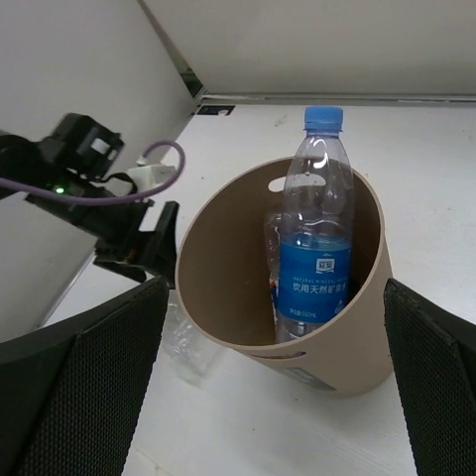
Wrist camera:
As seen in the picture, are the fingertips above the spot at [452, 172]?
nope

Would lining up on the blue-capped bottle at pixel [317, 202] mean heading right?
yep

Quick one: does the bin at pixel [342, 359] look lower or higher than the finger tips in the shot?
lower

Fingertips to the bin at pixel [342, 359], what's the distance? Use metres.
about 0.215 metres

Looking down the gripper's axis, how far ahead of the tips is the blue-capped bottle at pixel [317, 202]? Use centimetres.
about 14.7 centimetres

